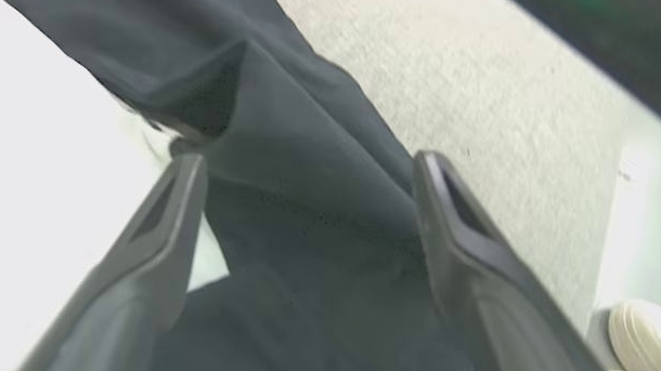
Judging from the image, how far is the spot at pixel (12,127) from the spot at pixel (29,191) in inches?

The distance is about 1 inch.

Distance of the spot at pixel (33,57) from the lens in inches?

8 inches from the camera.

Which has the lower depth value, the spot at pixel (2,345) or the spot at pixel (44,161)?

The spot at pixel (2,345) is the nearer one.

What's the depth to the spot at pixel (12,127) in inches?

Approximately 7 inches.

Where along the depth axis is the spot at pixel (49,273), counting from the camera in inches?

That's 6 inches.

